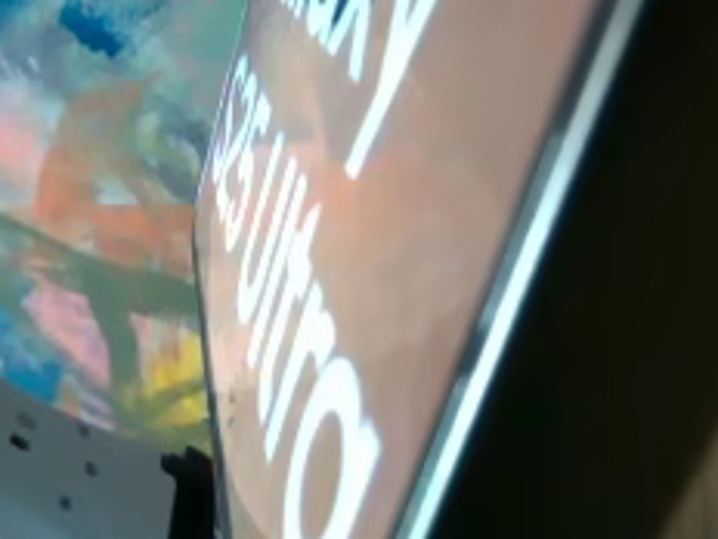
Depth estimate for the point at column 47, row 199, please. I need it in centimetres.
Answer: 104.6 centimetres
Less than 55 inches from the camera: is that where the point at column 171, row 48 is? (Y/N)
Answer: Y
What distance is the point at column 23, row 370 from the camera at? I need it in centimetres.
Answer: 127.4 centimetres
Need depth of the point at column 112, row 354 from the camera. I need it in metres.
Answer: 1.231 metres
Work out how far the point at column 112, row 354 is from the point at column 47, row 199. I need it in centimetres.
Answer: 26.0 centimetres
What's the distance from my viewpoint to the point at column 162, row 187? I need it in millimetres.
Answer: 1021 millimetres
